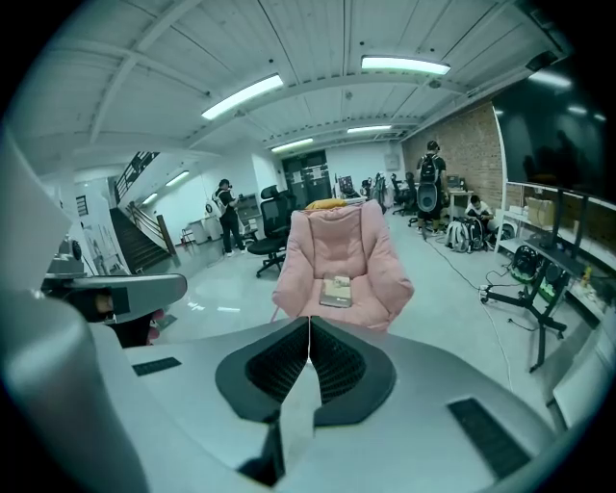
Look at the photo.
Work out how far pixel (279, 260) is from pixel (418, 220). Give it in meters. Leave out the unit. 2.77
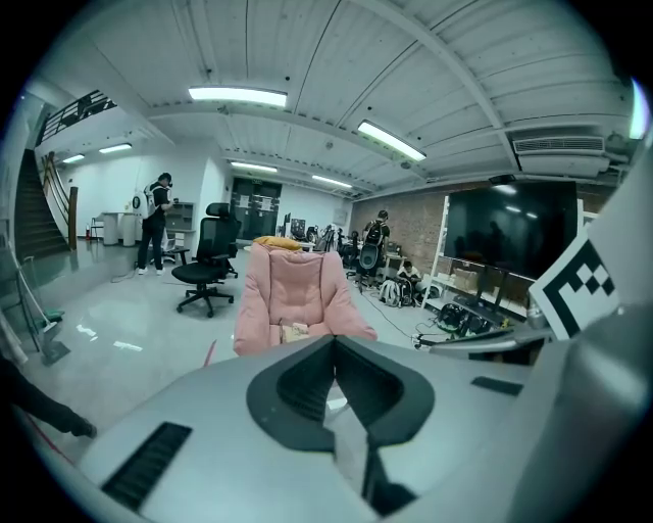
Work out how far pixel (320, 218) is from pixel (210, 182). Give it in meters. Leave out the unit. 3.40
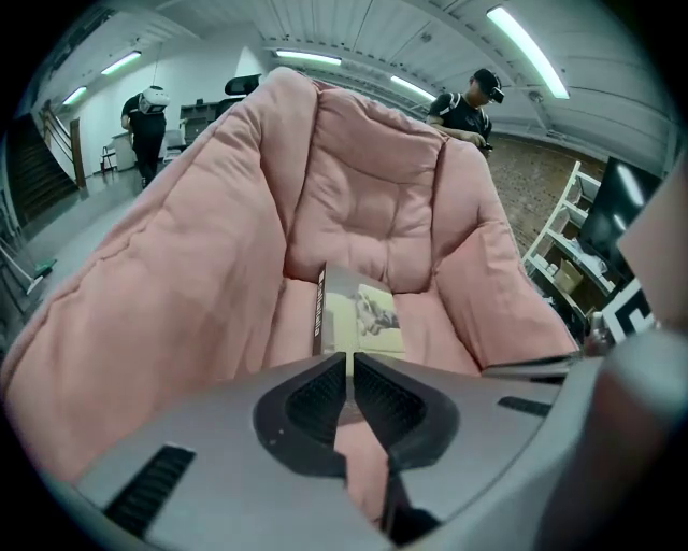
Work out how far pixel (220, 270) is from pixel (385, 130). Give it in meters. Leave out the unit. 0.43
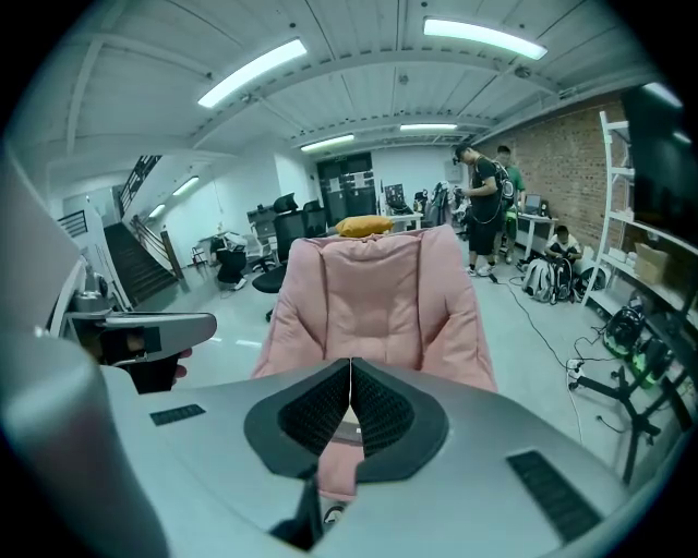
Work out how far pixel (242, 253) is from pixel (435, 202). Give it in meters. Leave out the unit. 3.27
